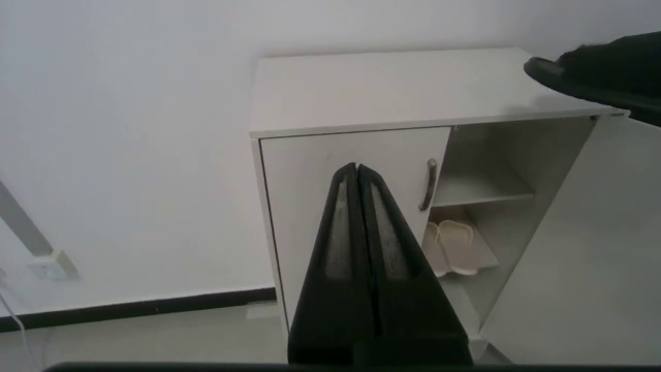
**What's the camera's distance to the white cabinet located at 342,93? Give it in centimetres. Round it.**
44 cm

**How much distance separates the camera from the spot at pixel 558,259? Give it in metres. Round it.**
0.57 m

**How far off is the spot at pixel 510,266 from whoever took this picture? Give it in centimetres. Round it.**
68 cm

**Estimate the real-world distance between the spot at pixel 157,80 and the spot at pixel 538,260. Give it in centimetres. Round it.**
74 cm

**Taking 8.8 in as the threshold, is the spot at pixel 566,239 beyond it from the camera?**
Yes

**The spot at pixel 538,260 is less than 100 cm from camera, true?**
Yes

